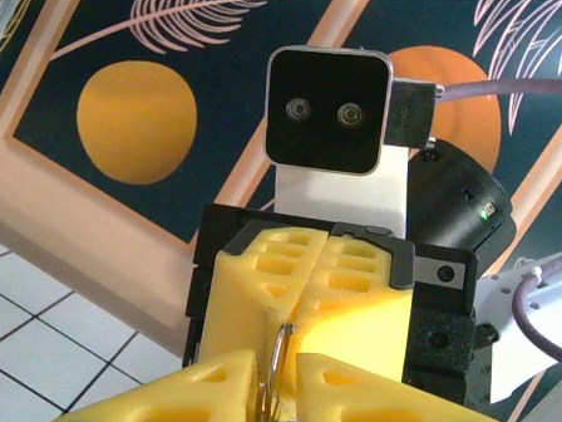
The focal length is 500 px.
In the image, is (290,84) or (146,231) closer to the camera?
(290,84)

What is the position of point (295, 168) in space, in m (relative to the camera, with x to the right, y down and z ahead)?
(0.005, -0.016, 0.185)

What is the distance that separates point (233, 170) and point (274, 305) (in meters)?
0.61

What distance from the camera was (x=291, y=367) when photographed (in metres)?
0.10

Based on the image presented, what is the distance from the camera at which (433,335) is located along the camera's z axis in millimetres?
170

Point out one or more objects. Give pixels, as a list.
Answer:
- keyring (269, 387)

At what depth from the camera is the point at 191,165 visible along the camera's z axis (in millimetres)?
708

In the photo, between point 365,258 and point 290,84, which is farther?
point 290,84

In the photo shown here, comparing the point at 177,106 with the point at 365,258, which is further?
the point at 177,106

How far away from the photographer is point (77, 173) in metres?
0.72

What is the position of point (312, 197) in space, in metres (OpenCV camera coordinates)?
(0.012, -0.005, 0.187)

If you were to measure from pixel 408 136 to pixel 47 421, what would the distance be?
42.8cm

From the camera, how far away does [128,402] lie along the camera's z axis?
0.232ft

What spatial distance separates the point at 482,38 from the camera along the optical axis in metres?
0.66

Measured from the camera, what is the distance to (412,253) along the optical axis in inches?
5.68

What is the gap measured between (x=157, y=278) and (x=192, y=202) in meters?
0.12

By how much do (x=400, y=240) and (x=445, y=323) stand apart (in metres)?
0.04

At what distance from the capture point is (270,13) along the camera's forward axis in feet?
2.19
